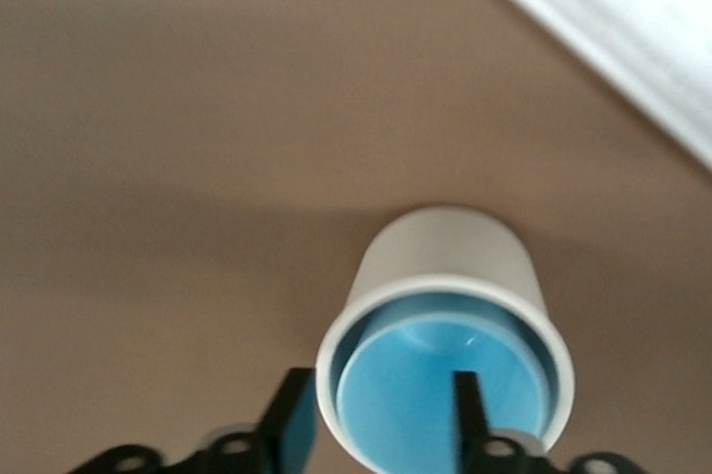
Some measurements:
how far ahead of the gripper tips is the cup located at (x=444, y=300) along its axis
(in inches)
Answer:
1.5 inches
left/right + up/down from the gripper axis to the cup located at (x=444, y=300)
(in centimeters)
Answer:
2.0 centimeters to the right and 2.5 centimeters up
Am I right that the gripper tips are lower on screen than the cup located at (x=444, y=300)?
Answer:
yes
